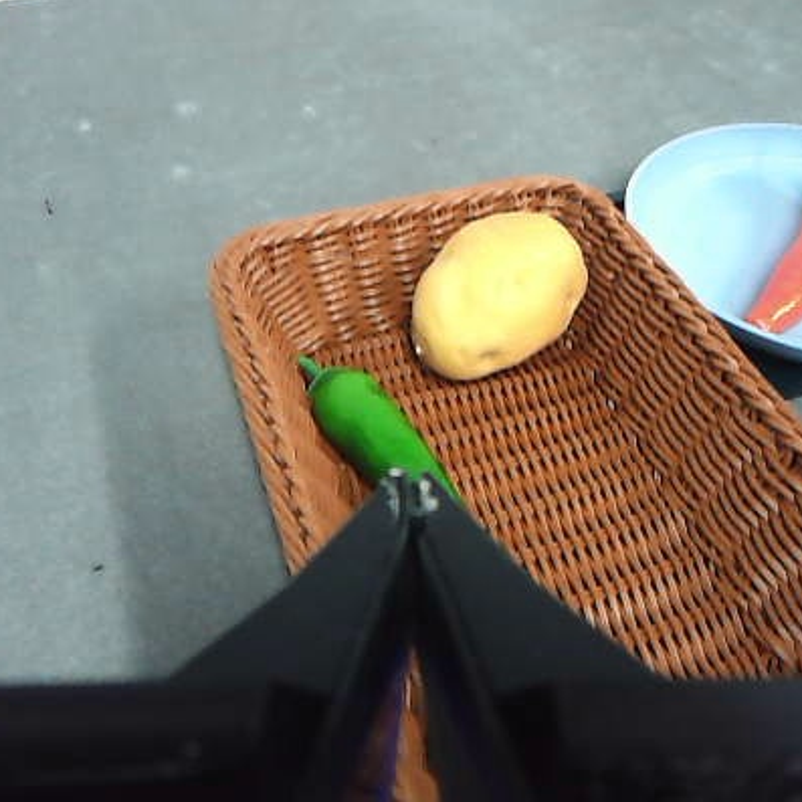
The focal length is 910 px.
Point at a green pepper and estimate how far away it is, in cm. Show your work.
Position in the image: (366, 423)
Edges: (346, 457), (401, 409)
Apparent size = √((401 - 346)² + (457 - 409)²) = 73 px
Physical size ≈ 2.9 cm
Depth = focal length × physical size / apparent size = 910 × 2.9 / 73 = 36.2 cm
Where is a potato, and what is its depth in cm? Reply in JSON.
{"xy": [497, 293], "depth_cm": 38.4}
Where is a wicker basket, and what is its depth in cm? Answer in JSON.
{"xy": [720, 502], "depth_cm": 35.9}
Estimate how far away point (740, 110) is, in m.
0.62
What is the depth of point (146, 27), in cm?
68.3
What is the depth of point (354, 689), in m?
0.08
